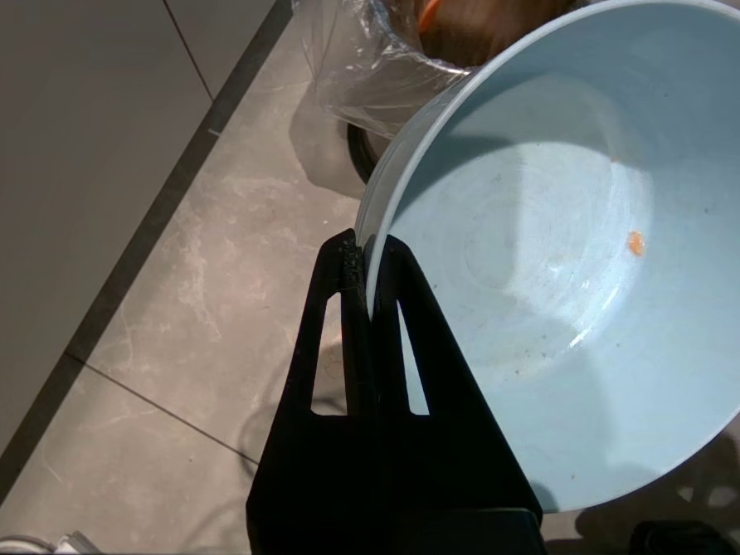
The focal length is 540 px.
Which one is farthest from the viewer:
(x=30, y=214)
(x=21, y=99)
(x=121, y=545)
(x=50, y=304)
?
(x=121, y=545)

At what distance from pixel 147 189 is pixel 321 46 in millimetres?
256

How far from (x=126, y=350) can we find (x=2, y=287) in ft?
0.856

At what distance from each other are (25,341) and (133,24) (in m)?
0.307

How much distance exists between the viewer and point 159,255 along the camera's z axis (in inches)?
27.55

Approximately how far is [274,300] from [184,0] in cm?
35.9

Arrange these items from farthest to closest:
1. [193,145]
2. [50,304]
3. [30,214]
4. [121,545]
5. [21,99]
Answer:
[193,145] > [121,545] > [50,304] > [30,214] > [21,99]

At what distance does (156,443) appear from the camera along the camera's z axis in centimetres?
64.7

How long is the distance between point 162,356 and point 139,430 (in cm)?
9.6

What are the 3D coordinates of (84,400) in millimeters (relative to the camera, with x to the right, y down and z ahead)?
(-364, 156, 652)

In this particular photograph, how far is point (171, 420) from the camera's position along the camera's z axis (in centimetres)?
65.5

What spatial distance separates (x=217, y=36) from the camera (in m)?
0.578

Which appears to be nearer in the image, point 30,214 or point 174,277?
point 30,214

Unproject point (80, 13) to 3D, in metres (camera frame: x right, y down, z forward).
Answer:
(-0.215, -0.195, 0.379)

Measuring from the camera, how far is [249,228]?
0.713 m

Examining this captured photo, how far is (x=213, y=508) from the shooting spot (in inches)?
24.98

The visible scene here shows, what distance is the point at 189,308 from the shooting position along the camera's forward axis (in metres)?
0.687

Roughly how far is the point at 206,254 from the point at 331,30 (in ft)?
1.173

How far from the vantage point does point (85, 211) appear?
489mm

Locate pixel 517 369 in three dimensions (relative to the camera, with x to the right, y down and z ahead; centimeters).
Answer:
(5.3, 3.4, 20.3)

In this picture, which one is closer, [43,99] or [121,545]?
[43,99]

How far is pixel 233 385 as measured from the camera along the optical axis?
0.669m
